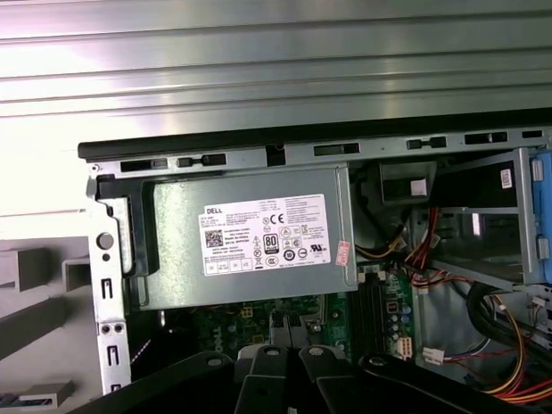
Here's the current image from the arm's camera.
how far away is the power supply at pixel (x=248, y=245) from the camera in this shot 21.5 cm.
Depth to the surface at (x=421, y=310), please. 37.8 cm.
Taking 20 cm as the threshold, is the surface at (x=108, y=10) beyond it from the camera? Yes.
So how far away from us is the surface at (x=530, y=131) in this picture? 21.7 cm.
whether the surface at (x=315, y=124) is farther from the viewer than the surface at (x=92, y=374) No.
Would the surface at (x=450, y=98) be more than 18 cm from the camera in this shot? Yes.
How far does the camera sit from the surface at (x=385, y=269)? 35.7 cm.
Distance between the power supply at pixel (x=248, y=245) and the surface at (x=450, y=98) please 30.1 cm.
